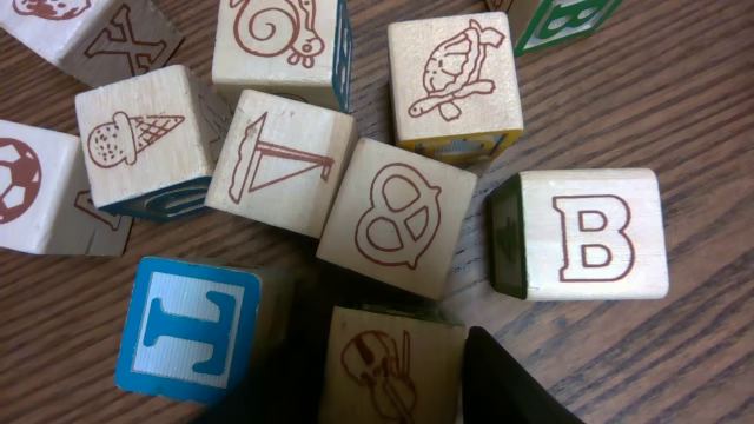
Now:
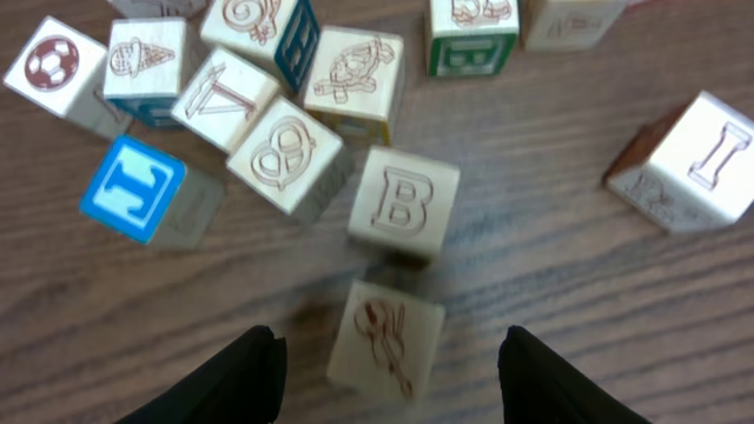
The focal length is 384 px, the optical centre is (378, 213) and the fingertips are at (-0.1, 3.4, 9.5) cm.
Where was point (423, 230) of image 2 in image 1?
[635, 265]
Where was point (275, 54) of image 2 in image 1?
[331, 75]
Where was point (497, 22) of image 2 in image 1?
out of view
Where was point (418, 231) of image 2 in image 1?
[629, 268]
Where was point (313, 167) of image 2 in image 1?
[451, 222]
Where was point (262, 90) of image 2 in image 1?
[333, 133]
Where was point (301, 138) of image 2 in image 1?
[415, 186]
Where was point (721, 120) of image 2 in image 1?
out of view
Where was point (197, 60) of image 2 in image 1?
[211, 114]
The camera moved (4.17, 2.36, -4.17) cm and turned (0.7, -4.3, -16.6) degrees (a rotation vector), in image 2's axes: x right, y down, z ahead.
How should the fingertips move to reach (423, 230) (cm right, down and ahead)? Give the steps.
Match in image 1: (635, 265)
Lens distortion: small
Without the rotation = (635, 265) rotated by (-0.7, 4.3, 16.6) degrees = (651, 352)
Shift in x = 651 - 423 = 228 px
Pixels from centre = 651 - 378 = 273 px
Depth = (focal length * move right - pixels from centre * move ahead) / shift = (384 * 4.17 - 273 * (-4.17)) / 228 = (1601.28 - (-1138.41)) / 228 = 2739.69 / 228 = 12.0 cm
Right of the camera = (x - centre x) * depth / focal length = (423 - 378) * 12.0 / 384 = 1.4 cm
Down from the camera = (y - centre y) * depth / focal length = (230 - 213) * 12.0 / 384 = 0.5 cm
Offset = (right, down, depth) - fingertips = (1.4, 0.5, 12.0) - (-0.1, 3.4, 9.5) = (1.5, -2.9, 2.5) cm
Between the fingers? no
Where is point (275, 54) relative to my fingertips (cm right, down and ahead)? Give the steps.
Match in image 1: (331, 75)
Lens distortion: small
Without the rotation = (331, 75) rotated by (-0.7, 4.3, 16.6) degrees = (400, 77)
Shift in x = 400 - 275 = 125 px
Pixels from centre = 400 - 378 = 22 px
Depth = (focal length * move right - pixels from centre * move ahead) / shift = (384 * 4.17 - 22 * (-4.17)) / 125 = (1601.28 - (-91.74)) / 125 = 1693.02 / 125 = 13.5 cm
Right of the camera = (x - centre x) * depth / focal length = (275 - 378) * 13.5 / 384 = -3.6 cm
Down from the camera = (y - centre y) * depth / focal length = (54 - 213) * 13.5 / 384 = -5.6 cm
Offset = (right, down, depth) - fingertips = (-3.6, -5.6, 13.5) - (-0.1, 3.4, 9.5) = (-3.5, -9.0, 4.0) cm
Between the fingers? no
